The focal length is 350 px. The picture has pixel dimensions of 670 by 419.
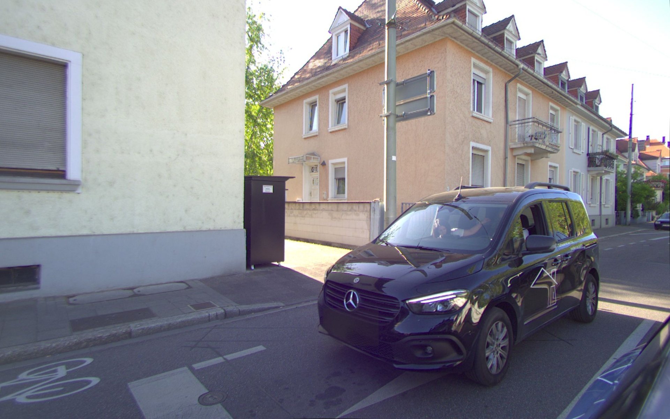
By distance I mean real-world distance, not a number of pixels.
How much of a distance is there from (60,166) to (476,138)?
12.9 m

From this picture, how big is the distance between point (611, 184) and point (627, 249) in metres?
18.6

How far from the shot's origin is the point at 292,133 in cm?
1942

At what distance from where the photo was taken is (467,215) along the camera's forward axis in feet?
16.6

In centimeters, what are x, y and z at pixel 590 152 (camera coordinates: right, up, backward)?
(1746, 345, -2328)

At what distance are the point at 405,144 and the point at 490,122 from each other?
12.4 feet

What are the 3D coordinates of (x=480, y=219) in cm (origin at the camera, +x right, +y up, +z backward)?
(215, -19, -499)

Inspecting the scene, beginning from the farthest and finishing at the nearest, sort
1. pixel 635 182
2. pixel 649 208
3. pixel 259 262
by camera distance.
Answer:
pixel 649 208 > pixel 635 182 > pixel 259 262

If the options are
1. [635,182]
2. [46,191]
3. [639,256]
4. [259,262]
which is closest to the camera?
[46,191]

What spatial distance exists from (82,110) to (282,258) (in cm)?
503

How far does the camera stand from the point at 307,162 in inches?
731

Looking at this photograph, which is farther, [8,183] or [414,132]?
[414,132]

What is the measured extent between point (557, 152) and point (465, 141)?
9.85 meters

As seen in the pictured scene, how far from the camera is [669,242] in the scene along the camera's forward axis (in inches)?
619

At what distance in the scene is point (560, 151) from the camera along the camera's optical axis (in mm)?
19494

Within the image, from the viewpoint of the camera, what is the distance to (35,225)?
5105 millimetres

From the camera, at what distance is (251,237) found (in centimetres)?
741

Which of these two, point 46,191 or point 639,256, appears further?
point 639,256

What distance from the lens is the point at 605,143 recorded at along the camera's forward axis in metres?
25.4

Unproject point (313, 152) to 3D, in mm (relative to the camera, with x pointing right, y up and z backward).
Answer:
(-880, 2617, -17676)

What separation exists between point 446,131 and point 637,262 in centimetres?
653

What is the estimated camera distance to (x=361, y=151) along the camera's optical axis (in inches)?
602
